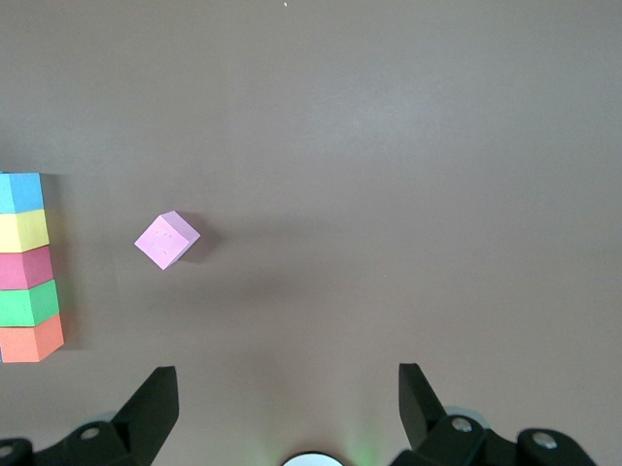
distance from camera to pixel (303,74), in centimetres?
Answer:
~57.8 cm
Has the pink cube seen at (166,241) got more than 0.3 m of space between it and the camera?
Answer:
Yes
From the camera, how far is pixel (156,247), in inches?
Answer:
~22.5 in
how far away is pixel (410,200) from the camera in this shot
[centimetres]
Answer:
~61.2 cm
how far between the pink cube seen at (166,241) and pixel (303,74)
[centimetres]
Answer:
~33.1 cm
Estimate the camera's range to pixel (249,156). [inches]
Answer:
~23.7 in
